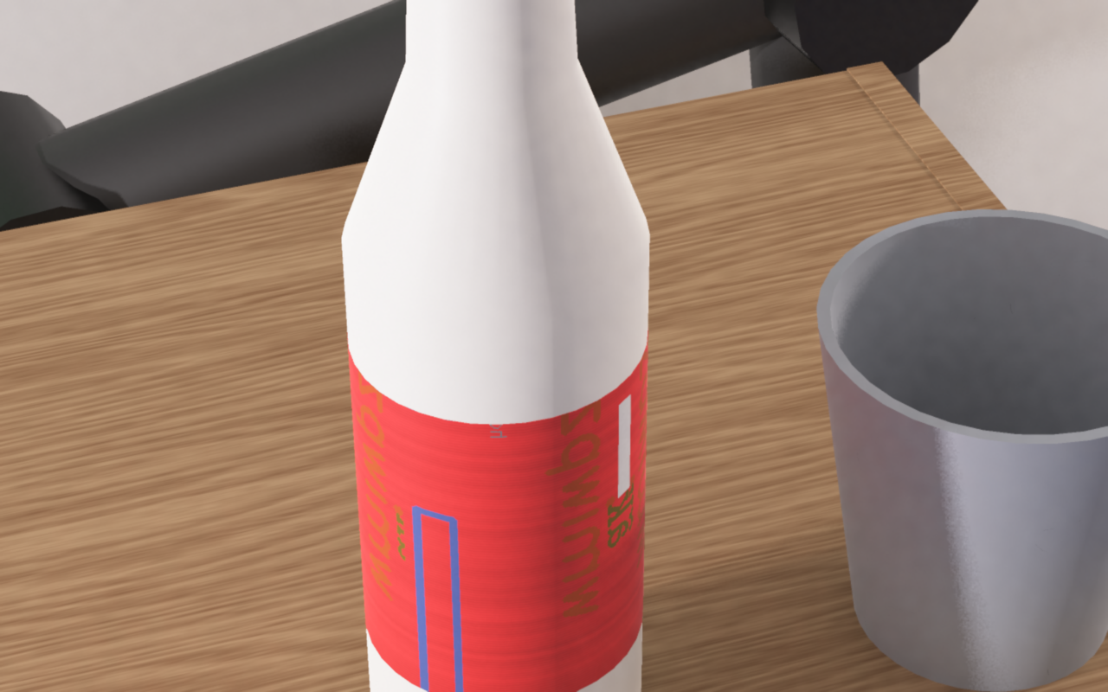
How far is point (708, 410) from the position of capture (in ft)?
2.352

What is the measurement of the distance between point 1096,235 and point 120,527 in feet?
0.808

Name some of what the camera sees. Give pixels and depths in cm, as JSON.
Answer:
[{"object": "cup", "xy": [963, 504], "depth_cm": 59.0}]

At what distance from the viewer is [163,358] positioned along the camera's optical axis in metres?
0.736

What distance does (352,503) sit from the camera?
27.08 inches

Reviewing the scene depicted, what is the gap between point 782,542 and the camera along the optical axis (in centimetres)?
67.5

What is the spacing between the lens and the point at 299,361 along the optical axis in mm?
735

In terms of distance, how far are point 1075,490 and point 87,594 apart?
9.32 inches

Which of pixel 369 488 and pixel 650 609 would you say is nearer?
pixel 369 488

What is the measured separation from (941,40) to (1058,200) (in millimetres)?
436

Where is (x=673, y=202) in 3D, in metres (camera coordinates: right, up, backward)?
(0.034, 0.041, -0.793)

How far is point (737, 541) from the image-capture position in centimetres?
67.6

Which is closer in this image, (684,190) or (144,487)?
(144,487)

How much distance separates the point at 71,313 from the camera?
0.752 m

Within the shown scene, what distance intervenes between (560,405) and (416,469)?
33 millimetres

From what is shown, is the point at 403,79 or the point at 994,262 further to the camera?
the point at 994,262

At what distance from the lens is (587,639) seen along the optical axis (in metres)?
0.571

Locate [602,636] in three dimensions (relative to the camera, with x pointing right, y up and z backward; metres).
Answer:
(0.010, -0.060, -0.573)
